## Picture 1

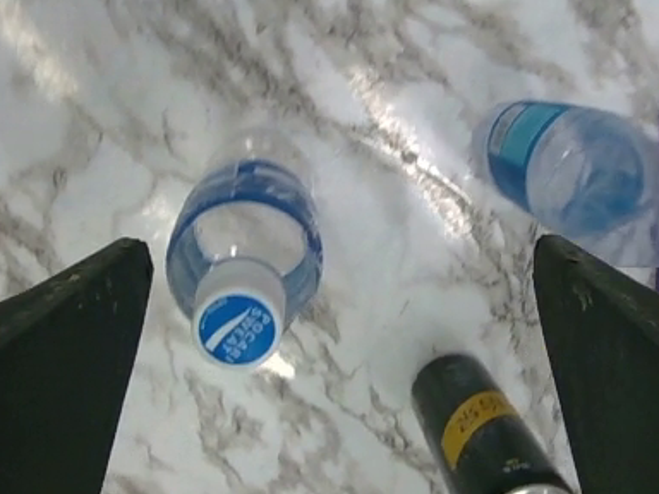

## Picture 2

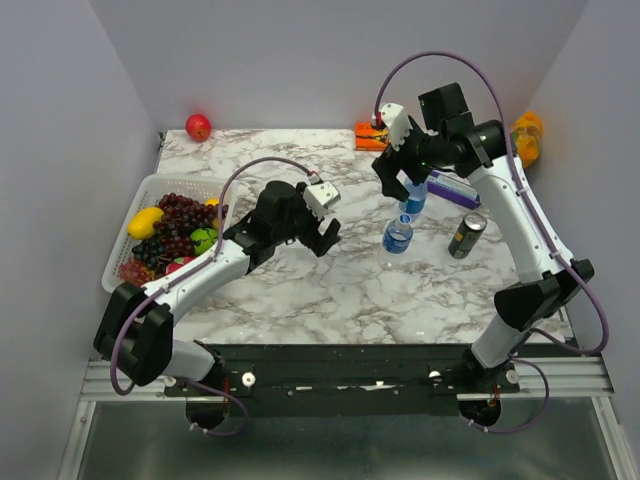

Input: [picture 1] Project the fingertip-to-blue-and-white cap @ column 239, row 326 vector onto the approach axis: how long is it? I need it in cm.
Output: Roughly 1.9 centimetres ahead of the tips.
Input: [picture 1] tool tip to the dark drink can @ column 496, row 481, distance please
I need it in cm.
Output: 23.5 centimetres in a straight line.
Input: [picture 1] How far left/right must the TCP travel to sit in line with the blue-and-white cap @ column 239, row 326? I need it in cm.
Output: 3.5 centimetres to the left or so.
